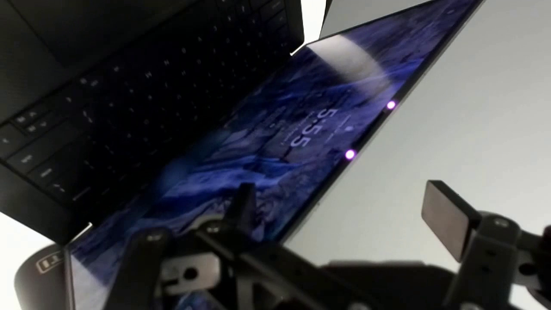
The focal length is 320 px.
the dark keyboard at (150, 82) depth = 27.0 centimetres
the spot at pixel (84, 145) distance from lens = 25.1 centimetres
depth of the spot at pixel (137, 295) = 8.2 centimetres
